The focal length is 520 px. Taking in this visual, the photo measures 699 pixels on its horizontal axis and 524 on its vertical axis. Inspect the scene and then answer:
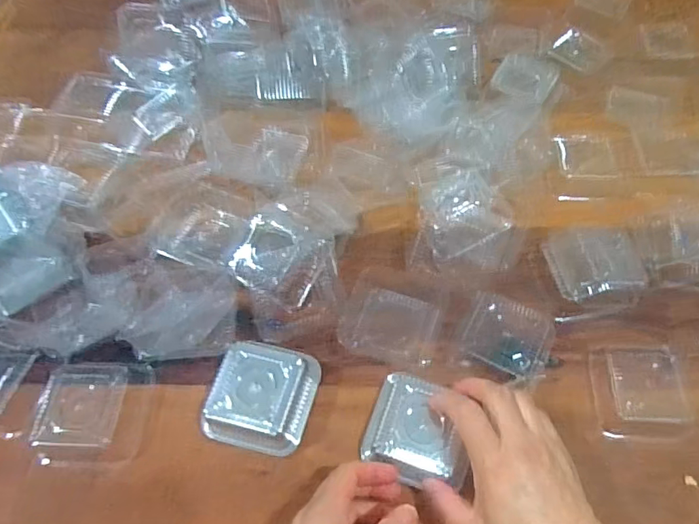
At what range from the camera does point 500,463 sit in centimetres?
34.0

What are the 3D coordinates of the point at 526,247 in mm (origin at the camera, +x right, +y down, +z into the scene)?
(172, -14, 486)

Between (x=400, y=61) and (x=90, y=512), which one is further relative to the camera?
(x=400, y=61)

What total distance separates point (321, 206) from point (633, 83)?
1.338 ft

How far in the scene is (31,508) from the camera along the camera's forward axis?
0.42 m

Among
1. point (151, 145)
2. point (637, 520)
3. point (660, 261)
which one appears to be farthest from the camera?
point (151, 145)

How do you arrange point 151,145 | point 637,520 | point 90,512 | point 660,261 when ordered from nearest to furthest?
point 637,520
point 90,512
point 660,261
point 151,145

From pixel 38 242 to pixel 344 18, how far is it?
0.41 m

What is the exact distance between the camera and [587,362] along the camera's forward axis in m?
0.45

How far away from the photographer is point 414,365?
17.61 inches

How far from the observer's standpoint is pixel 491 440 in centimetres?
34.8

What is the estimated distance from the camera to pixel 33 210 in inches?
18.36

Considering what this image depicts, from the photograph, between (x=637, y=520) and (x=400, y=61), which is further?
(x=400, y=61)

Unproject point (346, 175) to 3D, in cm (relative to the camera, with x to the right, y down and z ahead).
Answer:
(-0.2, -8.4, 49.8)

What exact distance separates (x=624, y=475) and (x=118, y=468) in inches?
16.07

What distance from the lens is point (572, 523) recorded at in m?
0.32

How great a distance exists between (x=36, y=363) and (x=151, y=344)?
9.5 cm

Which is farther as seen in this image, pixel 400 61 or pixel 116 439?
pixel 400 61

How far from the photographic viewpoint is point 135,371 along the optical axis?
45.3 centimetres

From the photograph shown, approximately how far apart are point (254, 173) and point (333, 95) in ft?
0.41

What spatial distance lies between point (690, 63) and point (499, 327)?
41.8 centimetres

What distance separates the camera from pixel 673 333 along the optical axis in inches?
17.39

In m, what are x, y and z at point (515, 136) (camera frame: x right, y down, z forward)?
(0.174, -0.131, 0.524)
